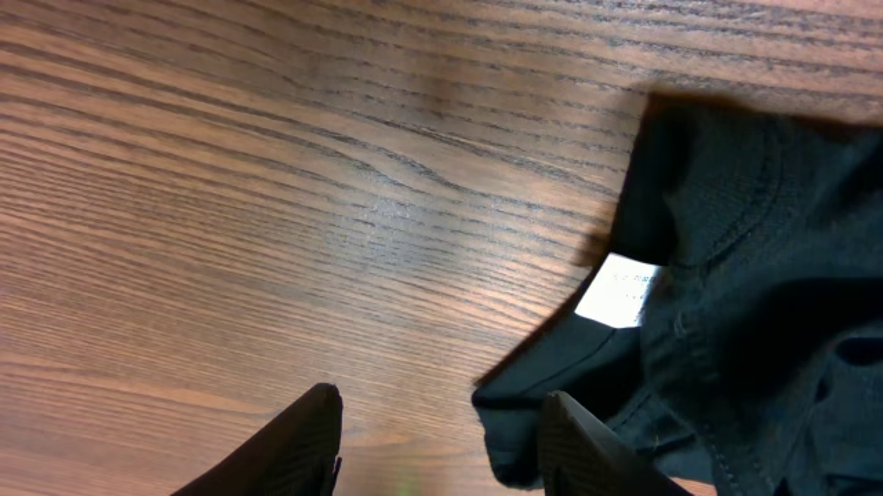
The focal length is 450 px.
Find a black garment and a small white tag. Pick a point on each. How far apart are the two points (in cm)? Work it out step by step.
Black garment: at (715, 412), depth ≈ 15.2 cm
Small white tag: at (611, 303), depth ≈ 14.5 cm
Gap in the image plane ≈ 5.5 cm
Depth gap = 15.2 - 14.5 = 0.7 cm
Total distance = sqrt(gap in the image plane^2 + depth gap^2) = sqrt(5.5^2 + 0.7^2) = 5.5 cm
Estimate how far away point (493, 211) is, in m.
0.134
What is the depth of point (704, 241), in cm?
12.6
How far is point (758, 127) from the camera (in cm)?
10.8
